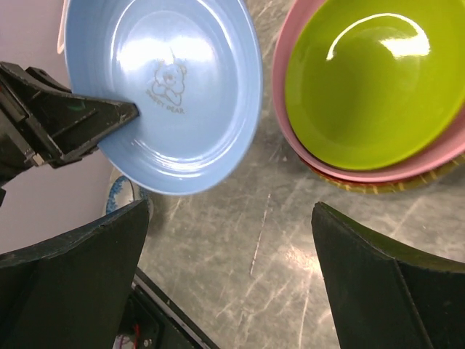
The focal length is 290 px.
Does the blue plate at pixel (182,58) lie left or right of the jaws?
Left.

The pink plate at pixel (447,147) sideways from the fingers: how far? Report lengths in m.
Right by 0.144 meters.

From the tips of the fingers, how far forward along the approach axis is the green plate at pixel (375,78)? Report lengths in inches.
4.9 inches.

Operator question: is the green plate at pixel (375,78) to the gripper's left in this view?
No.

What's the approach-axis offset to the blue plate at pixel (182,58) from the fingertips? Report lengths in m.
0.141 meters.

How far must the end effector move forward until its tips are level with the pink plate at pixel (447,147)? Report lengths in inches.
2.1 inches.

